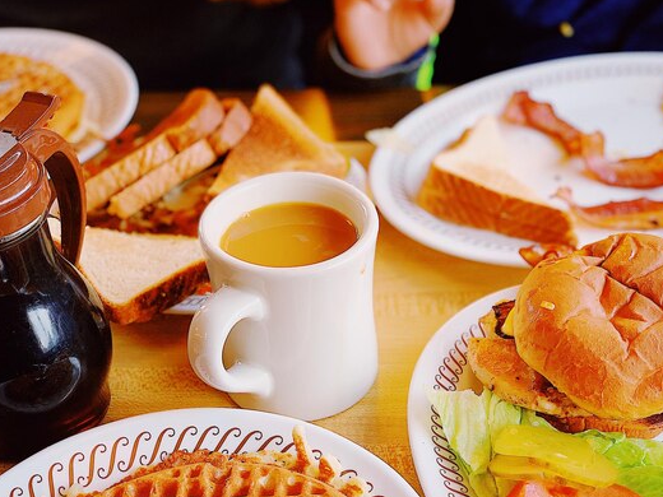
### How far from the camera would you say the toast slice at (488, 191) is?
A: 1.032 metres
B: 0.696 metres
B

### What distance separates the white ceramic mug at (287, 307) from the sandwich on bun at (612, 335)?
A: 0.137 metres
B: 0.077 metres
A

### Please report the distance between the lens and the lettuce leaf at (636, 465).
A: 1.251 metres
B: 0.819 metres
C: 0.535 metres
C

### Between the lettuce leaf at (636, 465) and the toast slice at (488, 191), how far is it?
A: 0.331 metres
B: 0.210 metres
B

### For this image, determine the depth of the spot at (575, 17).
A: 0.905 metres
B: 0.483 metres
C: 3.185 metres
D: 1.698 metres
A

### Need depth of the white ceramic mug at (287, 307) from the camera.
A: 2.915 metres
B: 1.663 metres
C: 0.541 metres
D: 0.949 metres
C

